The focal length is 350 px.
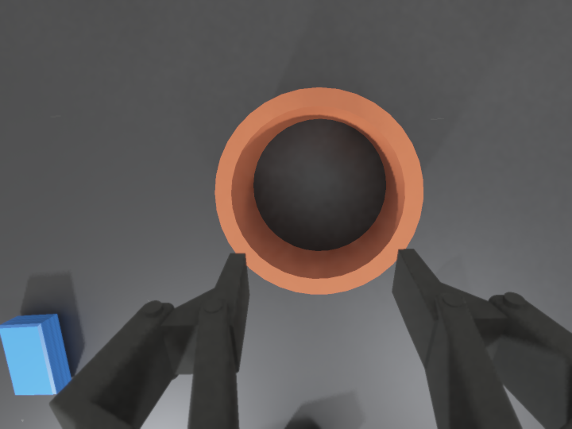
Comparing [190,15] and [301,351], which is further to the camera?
[301,351]

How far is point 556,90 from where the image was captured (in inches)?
6.94

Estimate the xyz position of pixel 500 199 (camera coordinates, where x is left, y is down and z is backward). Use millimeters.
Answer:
(-117, -8, -188)

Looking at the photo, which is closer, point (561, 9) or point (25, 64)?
point (561, 9)

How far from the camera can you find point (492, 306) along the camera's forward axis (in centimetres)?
8.7

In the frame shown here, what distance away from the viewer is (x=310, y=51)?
187 mm

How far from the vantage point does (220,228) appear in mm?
209

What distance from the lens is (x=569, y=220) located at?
0.609 feet

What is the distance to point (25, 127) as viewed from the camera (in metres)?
0.214

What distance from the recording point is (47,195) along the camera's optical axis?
0.720ft

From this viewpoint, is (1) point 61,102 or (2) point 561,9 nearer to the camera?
(2) point 561,9

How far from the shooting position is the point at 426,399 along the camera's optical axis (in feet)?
0.694

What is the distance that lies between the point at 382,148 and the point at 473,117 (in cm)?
5.8

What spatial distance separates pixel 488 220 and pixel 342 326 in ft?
0.339

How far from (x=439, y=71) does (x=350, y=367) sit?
0.178m

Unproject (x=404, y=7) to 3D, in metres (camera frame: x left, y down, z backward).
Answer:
(-0.061, -0.107, -0.178)

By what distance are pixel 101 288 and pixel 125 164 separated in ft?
0.274
